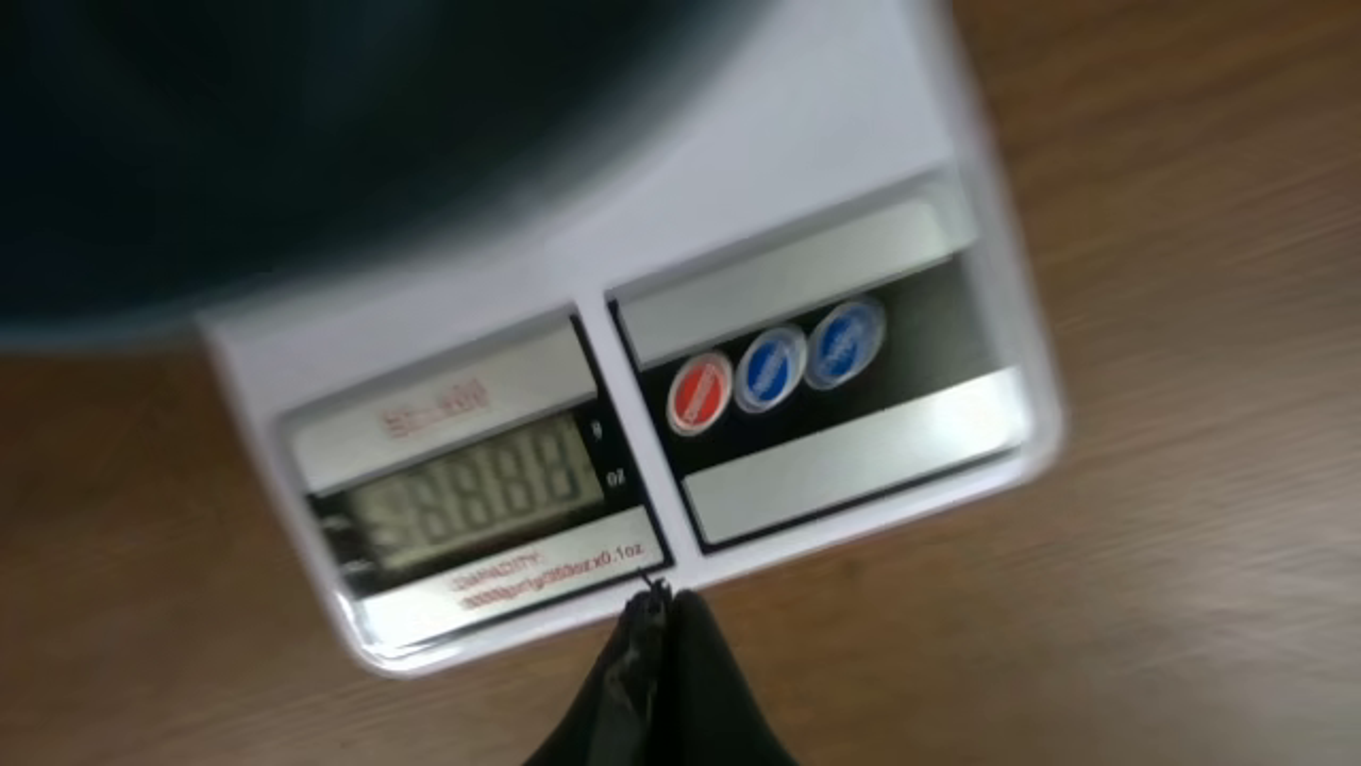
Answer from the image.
Judging by the image, how wide do you think the display is? Use centimeters.
=> 2.0 centimetres.
